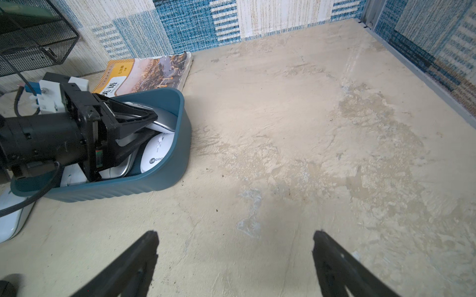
Question: Need the left-right offset of the teal storage box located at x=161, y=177 wrt the fingertips. Give it in inches. Answer in a sentence.
Answer: The arm's lateral step to align the jaws with the teal storage box is 4.0 in left.

Question: Work out how far the teal storage box is from the camera's viewpoint. Give it in inches. Answer in a sentence.
Answer: The depth of the teal storage box is 8.9 in.

Question: Should the end effector go left or right so it's aligned with the white mouse located at x=159, y=144? Answer in a sentence.
Answer: The lateral correction needed for the white mouse located at x=159, y=144 is to the left.

